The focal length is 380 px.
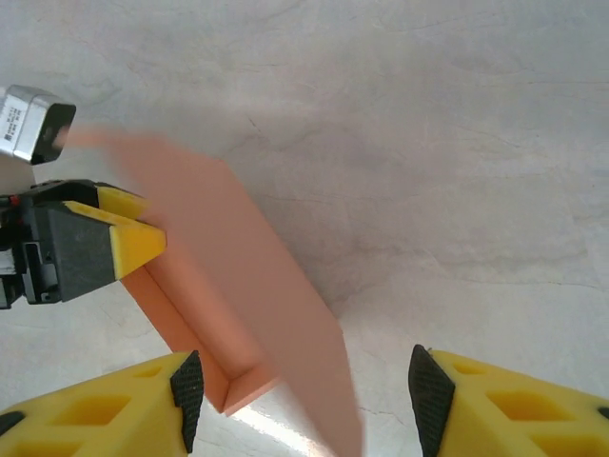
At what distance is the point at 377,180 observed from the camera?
30.1 centimetres

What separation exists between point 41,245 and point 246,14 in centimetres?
29.0

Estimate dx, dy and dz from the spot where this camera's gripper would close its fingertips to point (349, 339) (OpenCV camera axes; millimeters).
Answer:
(37, 51, 200)

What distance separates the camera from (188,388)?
3.32 inches

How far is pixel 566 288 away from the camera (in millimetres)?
244

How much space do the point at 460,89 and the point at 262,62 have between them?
0.183m

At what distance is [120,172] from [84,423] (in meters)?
0.389

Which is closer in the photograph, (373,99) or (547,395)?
(547,395)

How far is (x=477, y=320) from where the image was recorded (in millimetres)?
261

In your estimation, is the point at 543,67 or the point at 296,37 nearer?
the point at 543,67

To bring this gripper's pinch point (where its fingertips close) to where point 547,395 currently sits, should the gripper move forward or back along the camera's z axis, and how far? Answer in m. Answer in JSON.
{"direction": "back", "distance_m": 0.027}

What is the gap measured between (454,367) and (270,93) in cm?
31.9

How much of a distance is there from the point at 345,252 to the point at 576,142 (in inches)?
6.98

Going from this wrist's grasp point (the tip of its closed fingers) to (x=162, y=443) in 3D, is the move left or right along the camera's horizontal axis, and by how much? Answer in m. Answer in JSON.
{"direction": "left", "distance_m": 0.027}

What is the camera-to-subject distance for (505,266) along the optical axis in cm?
25.9

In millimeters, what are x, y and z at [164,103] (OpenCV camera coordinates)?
(-146, -136, 399)

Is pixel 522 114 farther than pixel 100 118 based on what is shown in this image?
No

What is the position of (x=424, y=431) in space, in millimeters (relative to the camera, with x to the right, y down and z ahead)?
(28, 45, 83)

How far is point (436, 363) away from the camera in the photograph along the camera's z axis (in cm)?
7.9

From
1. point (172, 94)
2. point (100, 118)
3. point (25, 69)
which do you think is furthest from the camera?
point (25, 69)

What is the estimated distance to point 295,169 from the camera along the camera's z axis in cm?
33.0

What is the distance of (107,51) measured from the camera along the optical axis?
1.464ft

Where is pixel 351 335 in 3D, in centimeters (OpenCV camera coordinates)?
(4.0, 8.3, 29.3)

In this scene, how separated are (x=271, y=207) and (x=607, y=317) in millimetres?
253

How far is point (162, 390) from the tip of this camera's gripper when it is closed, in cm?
3.6

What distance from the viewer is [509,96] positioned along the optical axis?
0.890 feet

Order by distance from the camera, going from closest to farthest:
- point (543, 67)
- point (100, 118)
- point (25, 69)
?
point (543, 67), point (100, 118), point (25, 69)
